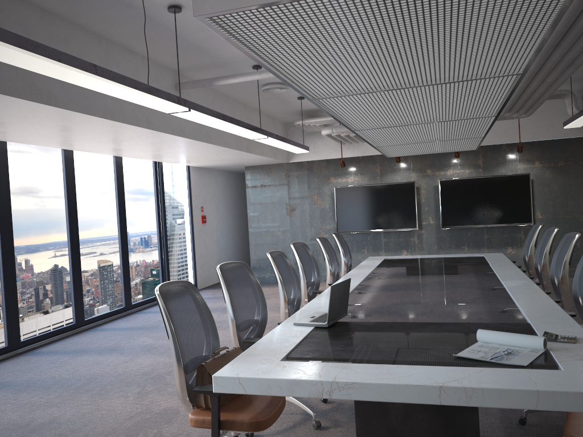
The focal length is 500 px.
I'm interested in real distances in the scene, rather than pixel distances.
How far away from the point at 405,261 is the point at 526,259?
1.61m

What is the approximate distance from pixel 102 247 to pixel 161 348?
2.51 metres

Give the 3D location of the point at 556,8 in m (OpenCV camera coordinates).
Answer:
(1.09, -0.86, 2.07)

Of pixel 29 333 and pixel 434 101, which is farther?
pixel 29 333

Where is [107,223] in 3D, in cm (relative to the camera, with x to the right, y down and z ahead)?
(-288, 8, 792)

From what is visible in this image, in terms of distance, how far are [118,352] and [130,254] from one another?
2785 millimetres

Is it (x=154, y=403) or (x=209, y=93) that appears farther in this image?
(x=209, y=93)

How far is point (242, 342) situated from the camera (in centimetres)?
361

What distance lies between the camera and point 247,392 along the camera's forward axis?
2.47m

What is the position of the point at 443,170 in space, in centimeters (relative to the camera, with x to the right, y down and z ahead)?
(294, -93, 977)

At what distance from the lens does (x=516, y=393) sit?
2112 mm

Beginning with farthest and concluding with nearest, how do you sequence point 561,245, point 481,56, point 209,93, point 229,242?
1. point 229,242
2. point 209,93
3. point 561,245
4. point 481,56

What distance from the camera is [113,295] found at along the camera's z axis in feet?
26.1

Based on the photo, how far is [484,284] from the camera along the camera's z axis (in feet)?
15.5

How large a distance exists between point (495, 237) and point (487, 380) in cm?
791

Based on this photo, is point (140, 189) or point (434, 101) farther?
point (140, 189)

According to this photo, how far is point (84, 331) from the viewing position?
7153mm

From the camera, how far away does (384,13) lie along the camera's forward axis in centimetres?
201

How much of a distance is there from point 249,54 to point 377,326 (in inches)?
75.9

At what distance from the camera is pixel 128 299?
27.3ft

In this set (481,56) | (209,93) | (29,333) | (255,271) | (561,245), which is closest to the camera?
(481,56)

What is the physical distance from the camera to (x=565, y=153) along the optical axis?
30.0 ft

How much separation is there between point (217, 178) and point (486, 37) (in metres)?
9.61
